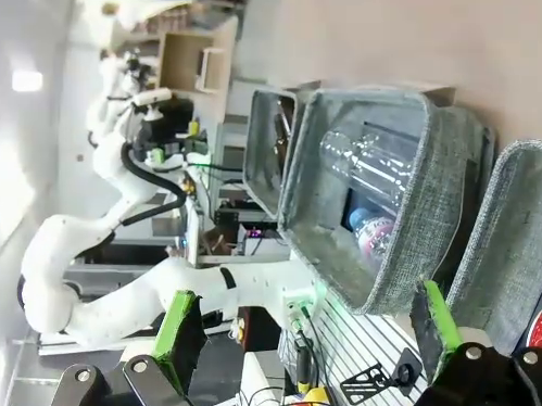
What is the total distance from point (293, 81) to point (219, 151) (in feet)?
4.156

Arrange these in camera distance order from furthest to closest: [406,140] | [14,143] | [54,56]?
[54,56] → [14,143] → [406,140]

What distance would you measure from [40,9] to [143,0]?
1455 millimetres

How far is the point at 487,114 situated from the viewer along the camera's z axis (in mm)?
357

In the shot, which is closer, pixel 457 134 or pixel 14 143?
pixel 457 134

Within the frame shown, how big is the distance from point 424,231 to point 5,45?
3689 millimetres

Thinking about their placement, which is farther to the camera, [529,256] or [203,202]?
[203,202]

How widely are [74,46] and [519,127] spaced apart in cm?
522.6

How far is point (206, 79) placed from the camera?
7.056 ft

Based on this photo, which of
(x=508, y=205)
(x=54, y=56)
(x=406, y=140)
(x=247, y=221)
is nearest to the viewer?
(x=508, y=205)

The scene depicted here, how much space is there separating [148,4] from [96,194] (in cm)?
254.3

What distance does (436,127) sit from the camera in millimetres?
317

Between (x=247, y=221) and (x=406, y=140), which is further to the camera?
(x=247, y=221)

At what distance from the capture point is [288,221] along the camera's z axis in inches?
23.59

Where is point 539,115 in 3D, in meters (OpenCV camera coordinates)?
(0.241, -0.080, 0.295)

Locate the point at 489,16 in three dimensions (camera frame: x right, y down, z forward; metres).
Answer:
(0.227, -0.198, 0.342)

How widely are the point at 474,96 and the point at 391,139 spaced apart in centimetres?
14.5

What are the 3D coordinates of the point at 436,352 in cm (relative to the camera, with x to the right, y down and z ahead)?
(4.9, 4.5, 10.5)

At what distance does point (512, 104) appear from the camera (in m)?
0.325

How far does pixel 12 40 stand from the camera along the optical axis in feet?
9.313

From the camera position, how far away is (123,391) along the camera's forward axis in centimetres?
9.5

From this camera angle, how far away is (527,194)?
0.912 ft

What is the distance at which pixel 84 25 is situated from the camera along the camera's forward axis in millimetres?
4312
